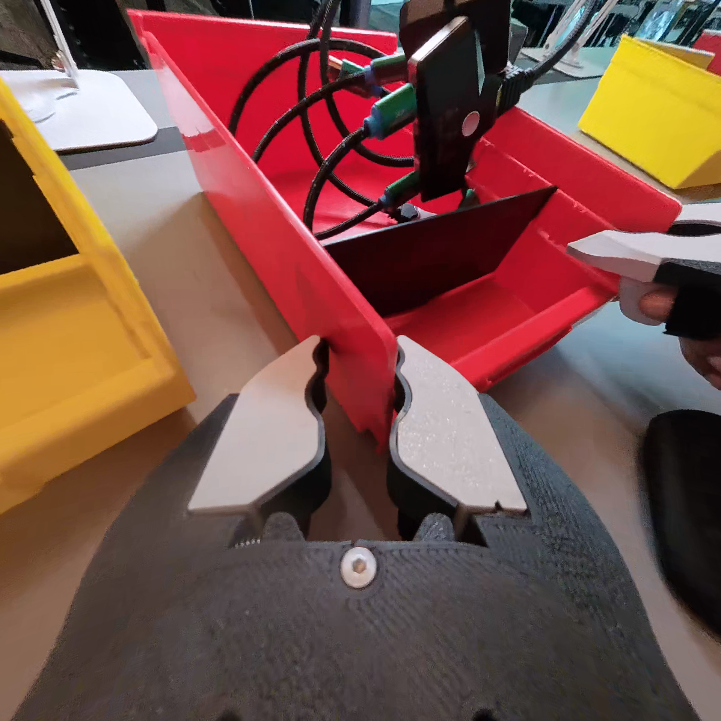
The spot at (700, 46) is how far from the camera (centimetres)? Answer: 79.2 cm
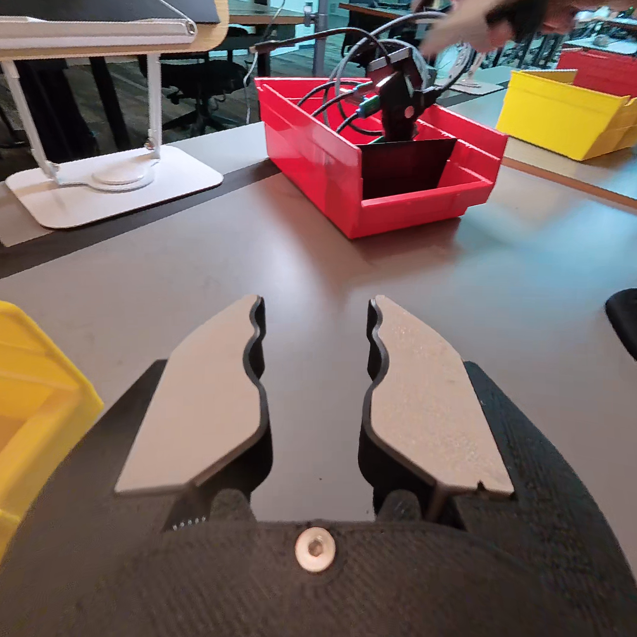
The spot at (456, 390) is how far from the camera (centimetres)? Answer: 8.3 cm
